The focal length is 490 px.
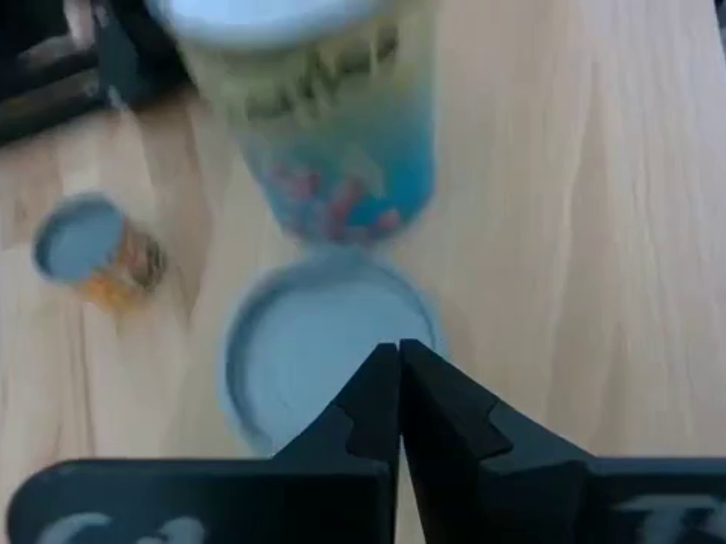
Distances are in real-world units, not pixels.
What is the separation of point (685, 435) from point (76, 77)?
0.489 metres

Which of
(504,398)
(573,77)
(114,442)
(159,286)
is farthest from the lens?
(159,286)

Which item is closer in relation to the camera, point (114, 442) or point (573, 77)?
point (573, 77)

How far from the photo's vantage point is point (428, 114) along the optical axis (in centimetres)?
13.6

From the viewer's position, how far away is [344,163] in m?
0.127

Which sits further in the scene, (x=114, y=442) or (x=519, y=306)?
(x=114, y=442)

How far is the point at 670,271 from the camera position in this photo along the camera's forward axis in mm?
159

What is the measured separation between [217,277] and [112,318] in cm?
20.6

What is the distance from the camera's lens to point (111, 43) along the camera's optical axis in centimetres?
40.9

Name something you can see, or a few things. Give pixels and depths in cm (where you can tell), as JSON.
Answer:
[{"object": "tall blue-labelled can", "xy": [345, 136], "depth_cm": 11.8}, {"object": "low bluish-topped can", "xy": [300, 340]}]

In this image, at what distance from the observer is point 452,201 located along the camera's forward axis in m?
0.179

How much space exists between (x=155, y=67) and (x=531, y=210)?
1.176 feet

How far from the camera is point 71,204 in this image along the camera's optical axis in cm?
31.4

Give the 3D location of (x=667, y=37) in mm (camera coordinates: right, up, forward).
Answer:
(120, 93, 196)

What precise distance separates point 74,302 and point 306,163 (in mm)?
301

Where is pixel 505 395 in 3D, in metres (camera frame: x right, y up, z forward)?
(0.043, -0.038, 0.150)

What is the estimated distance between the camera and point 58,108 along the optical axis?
1.344 feet

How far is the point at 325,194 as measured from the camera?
13.8cm
